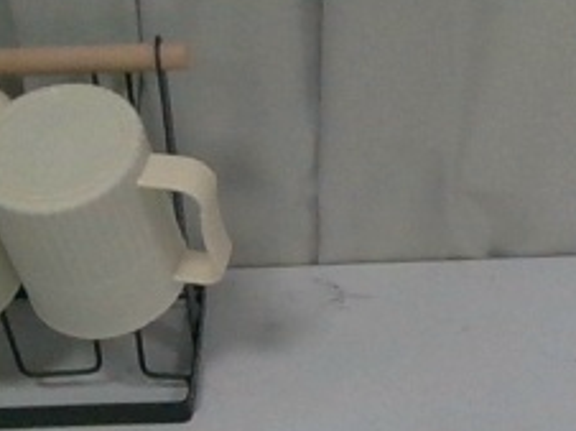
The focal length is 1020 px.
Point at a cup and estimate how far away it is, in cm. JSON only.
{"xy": [72, 179], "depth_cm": 42.2}
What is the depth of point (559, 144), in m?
0.592
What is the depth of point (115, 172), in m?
0.423
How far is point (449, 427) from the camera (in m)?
0.512
